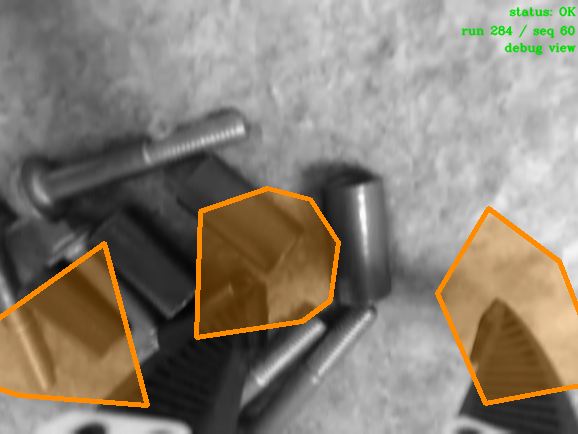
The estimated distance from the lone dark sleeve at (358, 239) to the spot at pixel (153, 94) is 7.2cm.
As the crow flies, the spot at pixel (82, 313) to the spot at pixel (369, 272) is 8.9cm.
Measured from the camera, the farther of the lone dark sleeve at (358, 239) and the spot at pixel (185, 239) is the spot at pixel (185, 239).
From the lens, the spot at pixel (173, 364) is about 9.0cm away.
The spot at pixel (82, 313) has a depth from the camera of 13.1cm.
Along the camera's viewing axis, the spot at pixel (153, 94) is 12.1cm out.
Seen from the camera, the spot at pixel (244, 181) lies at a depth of 11.9cm.
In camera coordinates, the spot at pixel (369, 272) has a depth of 11.5cm.
